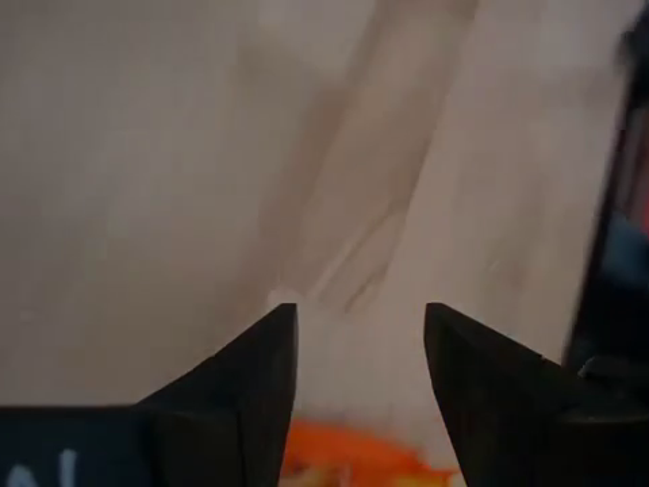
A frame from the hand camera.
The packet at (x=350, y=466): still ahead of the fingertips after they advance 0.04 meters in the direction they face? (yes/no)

No.

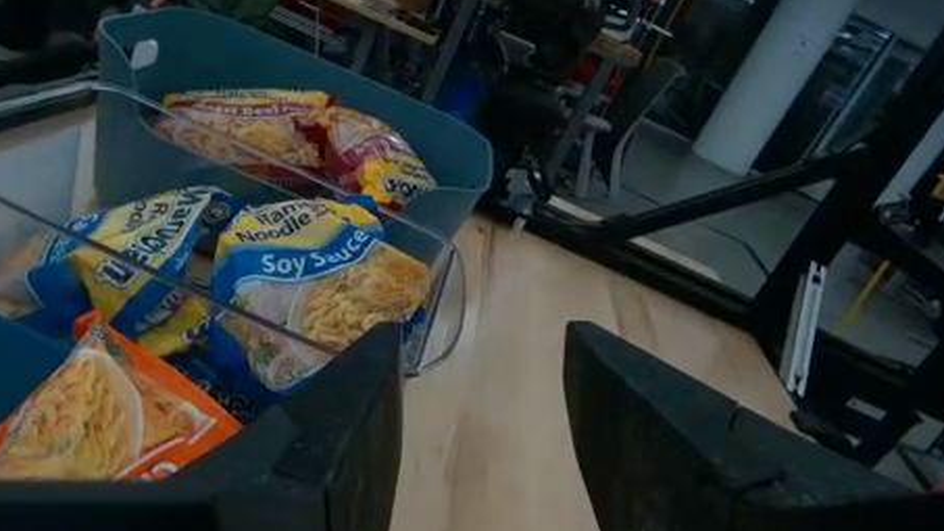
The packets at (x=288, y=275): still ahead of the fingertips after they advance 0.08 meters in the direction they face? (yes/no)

Yes.

